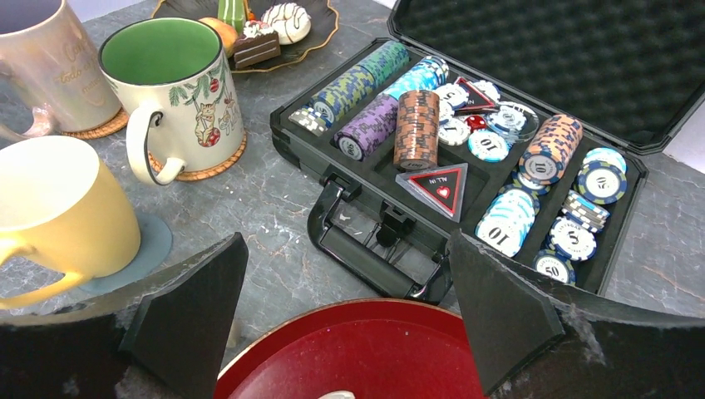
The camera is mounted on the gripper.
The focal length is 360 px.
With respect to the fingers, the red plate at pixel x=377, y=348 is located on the right.
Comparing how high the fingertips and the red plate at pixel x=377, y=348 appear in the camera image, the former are higher.
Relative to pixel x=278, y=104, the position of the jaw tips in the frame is lower.
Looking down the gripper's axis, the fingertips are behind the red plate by 0.3 in.
